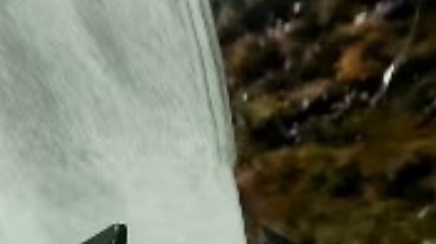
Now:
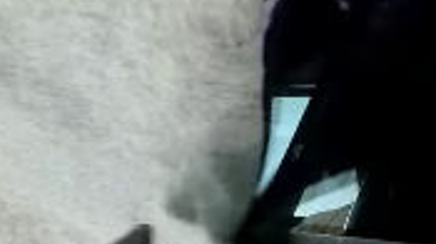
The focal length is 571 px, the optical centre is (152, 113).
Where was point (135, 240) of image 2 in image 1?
on the gripper
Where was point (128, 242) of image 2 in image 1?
on the gripper
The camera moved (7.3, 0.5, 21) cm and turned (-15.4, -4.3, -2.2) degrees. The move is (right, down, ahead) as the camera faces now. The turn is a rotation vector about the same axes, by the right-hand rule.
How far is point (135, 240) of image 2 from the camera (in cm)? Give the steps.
Match in image 1: it moves with the camera, so can't triangulate
Depth by eye ≈ 17.6 cm
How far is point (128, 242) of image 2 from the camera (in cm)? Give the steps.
Match in image 1: it moves with the camera, so can't triangulate
Depth by eye ≈ 17.2 cm
